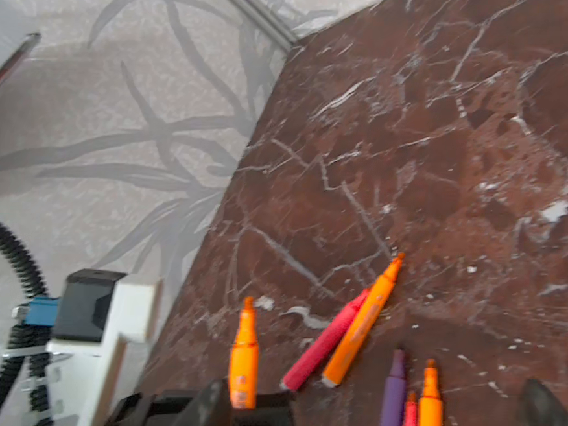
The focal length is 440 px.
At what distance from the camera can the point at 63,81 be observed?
0.692 meters

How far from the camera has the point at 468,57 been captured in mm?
446

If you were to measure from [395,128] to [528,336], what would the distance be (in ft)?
0.887

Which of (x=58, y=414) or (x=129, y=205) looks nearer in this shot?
(x=58, y=414)

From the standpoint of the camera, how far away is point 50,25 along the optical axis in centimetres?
68.0

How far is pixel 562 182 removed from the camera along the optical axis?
30.7 cm

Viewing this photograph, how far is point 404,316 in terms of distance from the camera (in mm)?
375

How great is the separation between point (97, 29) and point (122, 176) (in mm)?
216

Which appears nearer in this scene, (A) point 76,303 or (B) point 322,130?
(A) point 76,303

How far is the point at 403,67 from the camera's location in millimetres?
532

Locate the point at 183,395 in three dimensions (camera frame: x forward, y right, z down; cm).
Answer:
(29.9, -5.6, 10.1)

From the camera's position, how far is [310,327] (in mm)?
462

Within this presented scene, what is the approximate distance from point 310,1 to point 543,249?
642mm

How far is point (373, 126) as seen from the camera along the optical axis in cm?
52.8

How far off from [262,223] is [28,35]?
0.351 metres

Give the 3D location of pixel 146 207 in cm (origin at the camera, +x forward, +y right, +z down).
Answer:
(75.8, -20.8, -1.4)

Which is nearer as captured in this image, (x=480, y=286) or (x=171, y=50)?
(x=480, y=286)

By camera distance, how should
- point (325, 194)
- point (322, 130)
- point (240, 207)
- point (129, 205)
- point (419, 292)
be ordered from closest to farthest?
point (419, 292) < point (325, 194) < point (322, 130) < point (240, 207) < point (129, 205)

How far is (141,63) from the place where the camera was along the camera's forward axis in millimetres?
749

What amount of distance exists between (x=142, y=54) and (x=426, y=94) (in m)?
0.493

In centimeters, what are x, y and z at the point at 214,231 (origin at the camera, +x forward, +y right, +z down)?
(71.9, -9.8, 2.2)

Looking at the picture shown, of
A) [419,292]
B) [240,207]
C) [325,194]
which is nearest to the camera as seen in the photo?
[419,292]

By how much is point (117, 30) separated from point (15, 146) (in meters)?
0.218
